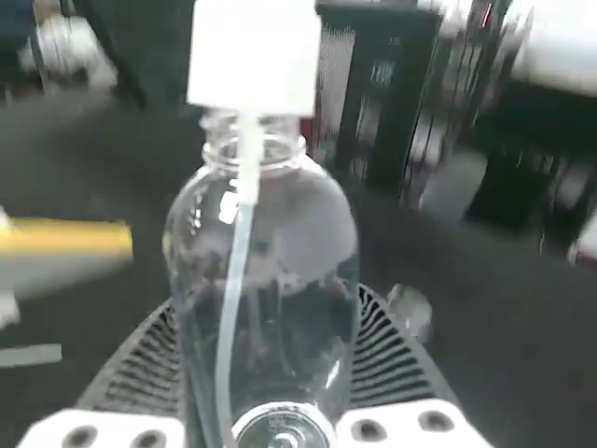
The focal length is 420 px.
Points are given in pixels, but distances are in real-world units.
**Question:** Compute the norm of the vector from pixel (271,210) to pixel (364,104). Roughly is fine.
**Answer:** 398 mm

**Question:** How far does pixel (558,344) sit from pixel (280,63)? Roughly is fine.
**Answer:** 299 mm

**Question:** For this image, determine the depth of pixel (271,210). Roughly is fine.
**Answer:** 114 mm

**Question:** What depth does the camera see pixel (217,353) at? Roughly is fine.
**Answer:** 123 mm

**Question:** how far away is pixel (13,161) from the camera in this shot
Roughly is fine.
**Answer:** 429 mm

